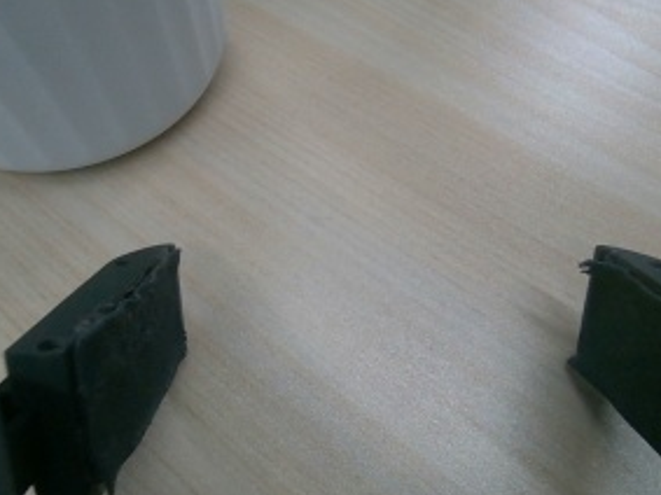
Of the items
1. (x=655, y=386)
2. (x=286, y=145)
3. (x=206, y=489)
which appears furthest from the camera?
(x=286, y=145)

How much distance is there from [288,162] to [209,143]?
22 millimetres

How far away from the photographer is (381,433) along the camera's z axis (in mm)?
97

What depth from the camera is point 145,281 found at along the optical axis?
7.5 cm

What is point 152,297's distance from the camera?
77 mm

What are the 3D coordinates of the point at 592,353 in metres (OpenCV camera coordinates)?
(0.044, 0.018, 0.085)

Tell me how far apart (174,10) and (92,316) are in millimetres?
69

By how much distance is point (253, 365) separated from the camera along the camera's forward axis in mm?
103

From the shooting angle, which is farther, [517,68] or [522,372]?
[517,68]

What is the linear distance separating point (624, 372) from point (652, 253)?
0.167 ft

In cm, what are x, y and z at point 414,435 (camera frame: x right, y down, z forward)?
(1.6, 3.6, 9.7)

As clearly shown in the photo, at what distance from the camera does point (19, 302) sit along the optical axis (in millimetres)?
110

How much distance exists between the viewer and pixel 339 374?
102 mm

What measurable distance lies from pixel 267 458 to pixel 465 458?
37 mm

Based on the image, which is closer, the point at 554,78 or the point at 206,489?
the point at 206,489

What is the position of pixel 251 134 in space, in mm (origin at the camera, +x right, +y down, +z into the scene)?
(-21, -30, 132)

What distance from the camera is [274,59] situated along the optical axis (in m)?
0.145

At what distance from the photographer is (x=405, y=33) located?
149 mm

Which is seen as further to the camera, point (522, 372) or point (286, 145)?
point (286, 145)

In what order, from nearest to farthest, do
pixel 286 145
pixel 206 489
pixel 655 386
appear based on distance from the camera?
pixel 655 386, pixel 206 489, pixel 286 145

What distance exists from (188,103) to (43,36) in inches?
1.49

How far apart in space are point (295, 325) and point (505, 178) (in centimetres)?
6.3

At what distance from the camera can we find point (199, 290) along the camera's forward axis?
11.1 cm
